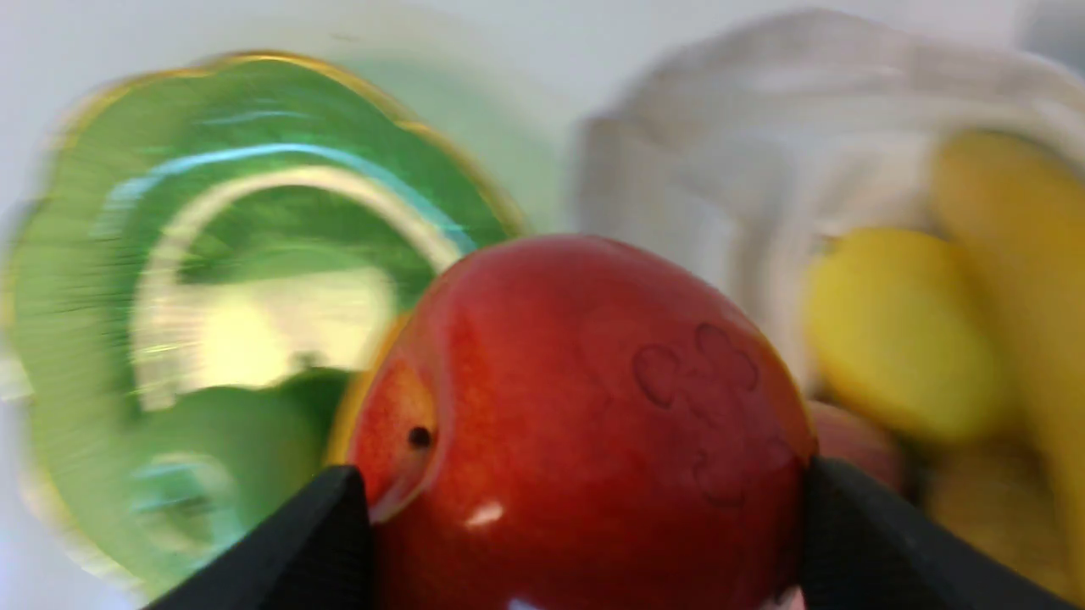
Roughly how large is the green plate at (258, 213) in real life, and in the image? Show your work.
Actual span ≈ 21.9 cm
Opposite edges: (41, 472), (374, 89)
Span in pixels = √((374 - 41)² + (472 - 89)²) = 508 px
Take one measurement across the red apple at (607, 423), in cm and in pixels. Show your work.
Actual span ≈ 7.1 cm
Opposite edges: (356, 423), (809, 423)
Span in pixels = 809 - 356 = 453 px
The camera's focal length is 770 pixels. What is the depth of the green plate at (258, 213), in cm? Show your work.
Depth = focal length · actual span / span in pixels = 770 · 21.9 / 508 = 33.2 cm
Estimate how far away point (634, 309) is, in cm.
11.0
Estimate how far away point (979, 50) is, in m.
0.252
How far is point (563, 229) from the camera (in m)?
0.297
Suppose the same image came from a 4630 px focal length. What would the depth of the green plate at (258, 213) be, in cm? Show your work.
Depth = focal length · actual span / span in pixels = 4630 · 21.9 / 508 = 199.6 cm
